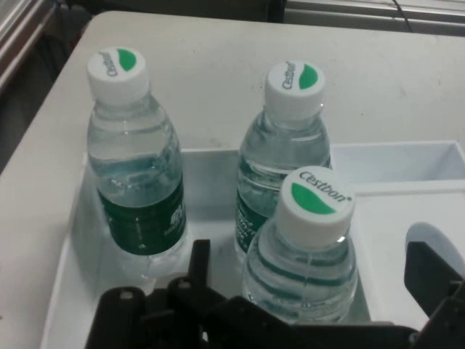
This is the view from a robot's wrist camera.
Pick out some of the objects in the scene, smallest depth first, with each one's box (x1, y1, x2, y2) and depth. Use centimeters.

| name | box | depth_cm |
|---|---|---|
| clear plastic water bottle | [243, 167, 358, 324] | 20.2 |
| clear plastic water bottle | [235, 61, 331, 261] | 25.0 |
| clear plastic water bottle | [87, 47, 186, 278] | 26.6 |
| white plastic tray | [41, 142, 465, 349] | 32.6 |

